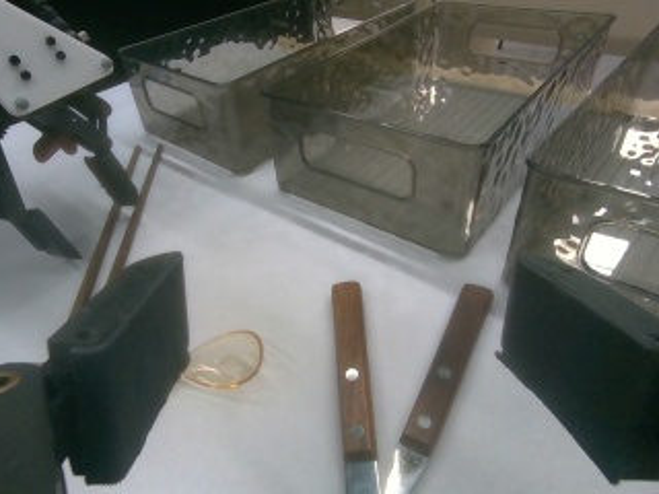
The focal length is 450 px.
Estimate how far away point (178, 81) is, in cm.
34.6
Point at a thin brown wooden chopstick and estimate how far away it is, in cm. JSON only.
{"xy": [93, 268], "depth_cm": 29.3}
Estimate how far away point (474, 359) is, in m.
0.216
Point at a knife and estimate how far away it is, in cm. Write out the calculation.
Pixel: (441, 381)
Edges: (422, 385), (454, 398)
Apparent size = √((454 − 422)² + (398 − 385)²) = 35 px
Physical size ≈ 1.4 cm
Depth = focal length × physical size / apparent size = 450 × 1.4 / 35 = 18.0 cm
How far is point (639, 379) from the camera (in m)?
0.065
